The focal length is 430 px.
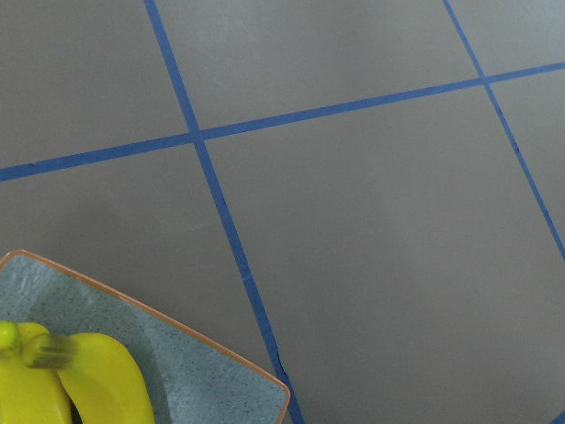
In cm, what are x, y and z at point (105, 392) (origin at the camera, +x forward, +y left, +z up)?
(24.7, 10.3, -10.5)

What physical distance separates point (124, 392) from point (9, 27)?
0.315m

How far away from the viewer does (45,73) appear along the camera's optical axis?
14.18 inches

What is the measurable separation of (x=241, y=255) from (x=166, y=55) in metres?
0.204

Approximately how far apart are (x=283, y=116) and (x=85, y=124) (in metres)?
0.186

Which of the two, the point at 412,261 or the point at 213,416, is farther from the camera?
the point at 412,261

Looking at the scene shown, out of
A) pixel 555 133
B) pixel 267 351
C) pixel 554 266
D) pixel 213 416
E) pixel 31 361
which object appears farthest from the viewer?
pixel 555 133

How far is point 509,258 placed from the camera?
50.0 centimetres

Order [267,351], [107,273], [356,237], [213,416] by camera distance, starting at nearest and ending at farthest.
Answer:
[213,416] < [107,273] < [267,351] < [356,237]

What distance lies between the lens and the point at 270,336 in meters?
0.372

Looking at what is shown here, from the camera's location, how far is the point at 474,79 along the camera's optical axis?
1.846 ft

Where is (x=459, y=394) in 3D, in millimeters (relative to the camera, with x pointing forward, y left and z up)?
(427, -178, -183)

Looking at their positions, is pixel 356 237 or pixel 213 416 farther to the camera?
pixel 356 237

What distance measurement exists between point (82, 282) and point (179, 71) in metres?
0.226

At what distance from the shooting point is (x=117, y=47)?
0.391 m

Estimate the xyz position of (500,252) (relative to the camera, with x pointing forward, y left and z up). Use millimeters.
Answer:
(497, -255, -48)

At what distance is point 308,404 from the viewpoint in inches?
14.50

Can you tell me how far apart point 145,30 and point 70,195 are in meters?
0.175

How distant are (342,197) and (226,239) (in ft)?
0.430

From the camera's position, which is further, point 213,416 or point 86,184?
point 86,184

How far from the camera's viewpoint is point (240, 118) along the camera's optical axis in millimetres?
418

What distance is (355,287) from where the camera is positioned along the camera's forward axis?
0.416 meters

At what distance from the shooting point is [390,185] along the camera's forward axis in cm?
46.5
